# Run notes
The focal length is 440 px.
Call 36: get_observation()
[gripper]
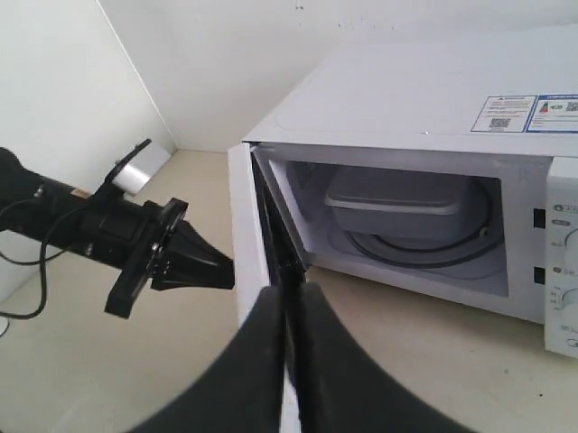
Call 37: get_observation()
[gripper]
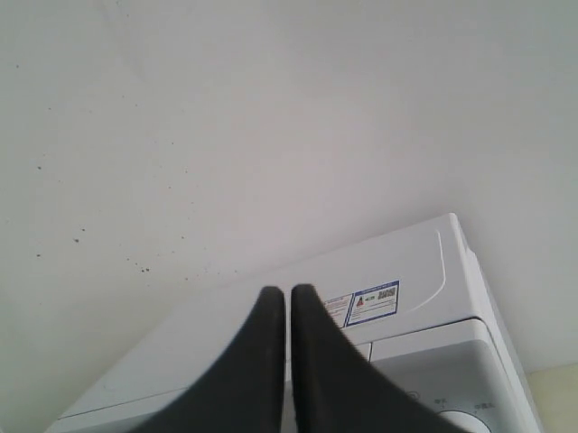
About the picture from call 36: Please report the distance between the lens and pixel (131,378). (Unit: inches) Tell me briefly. Somewhere near 26.1 inches.
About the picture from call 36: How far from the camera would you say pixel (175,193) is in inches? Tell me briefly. Somewhere near 41.2 inches.
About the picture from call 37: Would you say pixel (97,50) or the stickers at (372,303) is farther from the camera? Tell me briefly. Farther: pixel (97,50)
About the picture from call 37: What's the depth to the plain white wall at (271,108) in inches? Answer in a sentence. It's 23.3 inches away.
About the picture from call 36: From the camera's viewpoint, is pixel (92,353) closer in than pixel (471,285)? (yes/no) no
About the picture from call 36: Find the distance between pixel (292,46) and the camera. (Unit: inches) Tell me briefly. Roughly 31.0 inches.
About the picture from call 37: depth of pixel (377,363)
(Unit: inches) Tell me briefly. Roughly 12.5 inches.
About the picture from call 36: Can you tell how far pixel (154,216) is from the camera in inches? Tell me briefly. Maybe 18.6 inches.
